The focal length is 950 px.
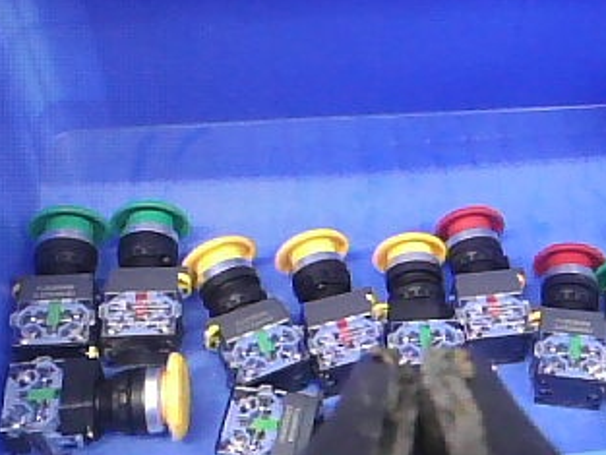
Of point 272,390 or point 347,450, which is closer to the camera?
point 347,450

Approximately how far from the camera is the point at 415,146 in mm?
555

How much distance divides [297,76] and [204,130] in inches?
2.53

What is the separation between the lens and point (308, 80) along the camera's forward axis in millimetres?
543

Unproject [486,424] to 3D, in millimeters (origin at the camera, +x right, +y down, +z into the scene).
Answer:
(18, 19, 90)

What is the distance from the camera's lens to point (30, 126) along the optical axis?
20.43 inches

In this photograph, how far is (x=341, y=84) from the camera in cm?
54.6

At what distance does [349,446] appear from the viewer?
0.088 metres

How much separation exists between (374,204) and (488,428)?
1.445ft

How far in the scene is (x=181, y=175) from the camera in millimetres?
541

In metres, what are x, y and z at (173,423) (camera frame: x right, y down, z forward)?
(-0.055, 0.084, 0.425)

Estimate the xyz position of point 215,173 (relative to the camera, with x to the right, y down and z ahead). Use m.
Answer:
(-0.048, -0.030, 0.542)

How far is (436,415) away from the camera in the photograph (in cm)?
10.0

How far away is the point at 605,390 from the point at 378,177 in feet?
0.587

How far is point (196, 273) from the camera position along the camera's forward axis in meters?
0.473

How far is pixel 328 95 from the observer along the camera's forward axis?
55.3 cm

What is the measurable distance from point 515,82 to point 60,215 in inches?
10.46

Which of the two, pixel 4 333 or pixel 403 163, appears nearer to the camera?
pixel 4 333

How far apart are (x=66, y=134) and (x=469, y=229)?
235 mm

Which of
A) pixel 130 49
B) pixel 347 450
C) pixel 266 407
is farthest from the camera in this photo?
pixel 130 49

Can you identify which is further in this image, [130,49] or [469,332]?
[130,49]

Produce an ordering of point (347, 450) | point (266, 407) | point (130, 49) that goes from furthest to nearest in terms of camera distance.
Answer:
point (130, 49)
point (266, 407)
point (347, 450)

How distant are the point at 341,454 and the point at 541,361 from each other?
36.7 cm
